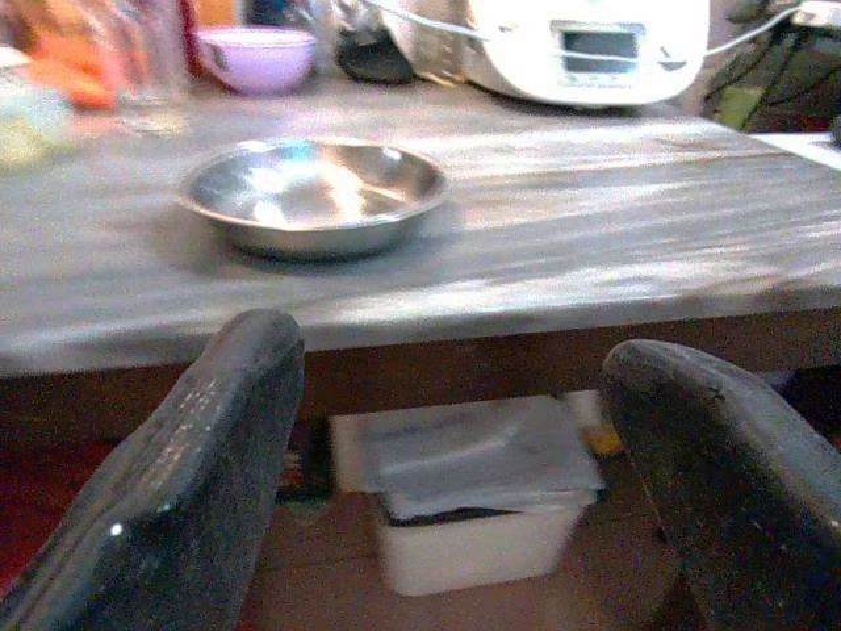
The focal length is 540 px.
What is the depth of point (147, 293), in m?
0.269
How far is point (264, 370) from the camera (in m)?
0.079
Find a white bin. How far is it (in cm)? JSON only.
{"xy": [465, 493], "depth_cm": 75.0}
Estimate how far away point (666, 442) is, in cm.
8.4
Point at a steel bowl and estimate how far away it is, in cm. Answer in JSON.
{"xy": [313, 196], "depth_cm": 36.0}
